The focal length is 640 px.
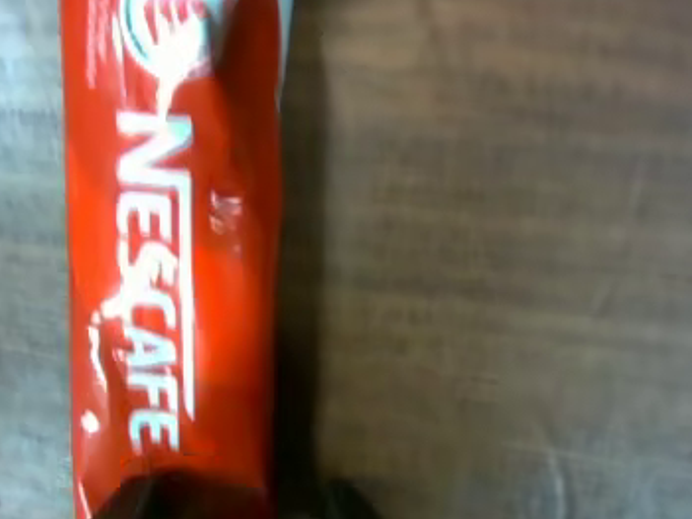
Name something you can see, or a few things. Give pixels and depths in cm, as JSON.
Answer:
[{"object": "red Nescafe stick", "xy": [178, 216], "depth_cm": 7.6}]

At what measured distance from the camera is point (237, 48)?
74 millimetres

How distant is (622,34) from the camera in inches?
3.18

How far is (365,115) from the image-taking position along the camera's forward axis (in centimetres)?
8.5

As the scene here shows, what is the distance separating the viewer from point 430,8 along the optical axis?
0.268 ft

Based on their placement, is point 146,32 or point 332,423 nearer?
point 146,32

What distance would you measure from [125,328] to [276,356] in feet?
0.069

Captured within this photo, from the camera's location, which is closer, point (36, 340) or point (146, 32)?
point (146, 32)

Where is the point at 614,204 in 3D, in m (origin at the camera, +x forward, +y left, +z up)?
(0.085, -0.032, 0.007)

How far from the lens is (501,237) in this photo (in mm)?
87

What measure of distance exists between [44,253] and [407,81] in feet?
0.194

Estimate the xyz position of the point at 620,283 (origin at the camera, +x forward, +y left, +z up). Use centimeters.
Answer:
(8.7, -3.4, -0.3)

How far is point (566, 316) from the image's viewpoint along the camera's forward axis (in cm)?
8.8

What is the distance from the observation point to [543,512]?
9.4 cm

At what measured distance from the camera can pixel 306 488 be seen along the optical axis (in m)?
0.097

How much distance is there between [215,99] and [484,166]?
3.5 centimetres

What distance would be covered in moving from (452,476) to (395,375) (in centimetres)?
1.7

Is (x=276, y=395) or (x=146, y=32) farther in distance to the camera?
(x=276, y=395)
